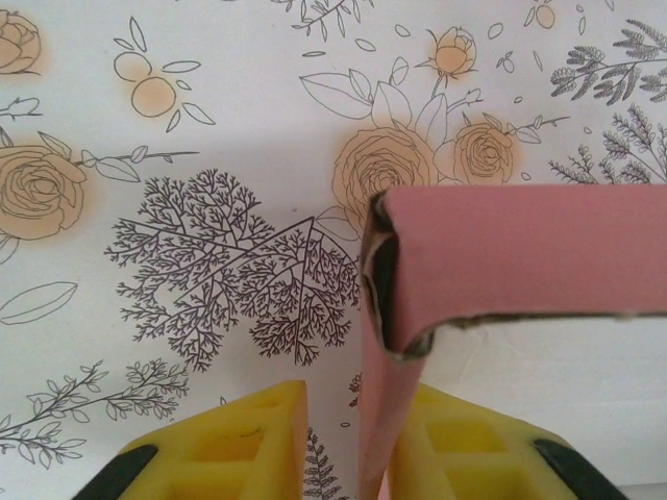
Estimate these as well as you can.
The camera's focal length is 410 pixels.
Q: i need the depth for the point at (215, 328)
(in centimeters)
A: 12.5 cm
Q: The point at (593, 35) — depth? (in centimeters)
A: 16.9 cm
Q: Next: the point at (140, 391) or the point at (526, 50), which is closer to the camera?
A: The point at (140, 391)
Q: At what distance from the camera does the point at (221, 56) appear? (in centimeters)
A: 12.5 cm
